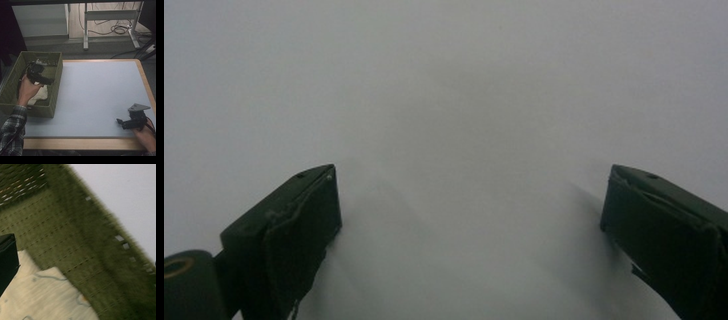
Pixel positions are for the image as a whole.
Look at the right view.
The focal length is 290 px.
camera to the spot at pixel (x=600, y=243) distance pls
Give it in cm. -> 10.9 centimetres
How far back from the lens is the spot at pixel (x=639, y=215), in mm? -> 71 millimetres
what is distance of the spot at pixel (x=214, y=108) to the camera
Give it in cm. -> 13.4 centimetres
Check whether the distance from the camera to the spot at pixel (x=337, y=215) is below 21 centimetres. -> Yes
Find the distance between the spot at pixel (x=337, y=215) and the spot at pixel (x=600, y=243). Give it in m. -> 0.097 metres
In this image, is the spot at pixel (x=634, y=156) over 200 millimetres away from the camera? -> No
